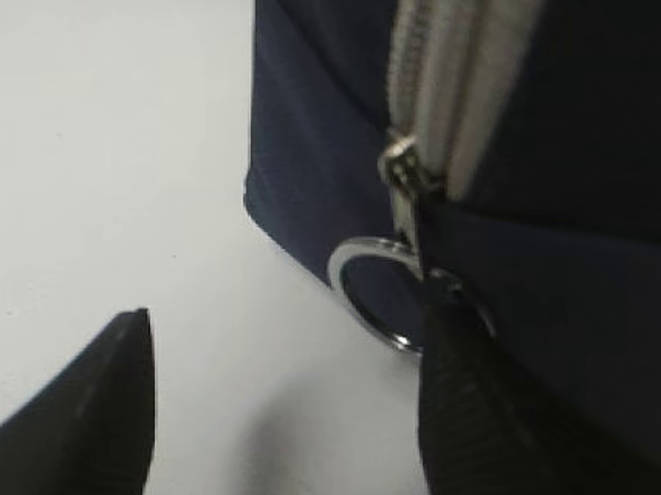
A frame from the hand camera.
Answer this for the image: point <206, 152> closer to the camera than point <516, 257>?

No.

How much farther away does point <70, 85> sit than point <138, 314>? Tell me briefly.

Estimated 13.1 centimeters.

I need to know which is nearer the camera, point <203, 290> or point <361, 40>. Tell me briefly.

The closer one is point <361, 40>.

What depth does the camera see point <590, 457> at? Tell me briefly.

Roughly 8.1 centimeters.

Measure the straight-line distance from point <516, 257> to point <590, 457>. Tell me briefly.

The distance is about 2.8 centimeters.

Compute the norm of the vector from point <138, 314> to point <70, 85>. Tell me briefly.

About 15.6 centimeters apart.

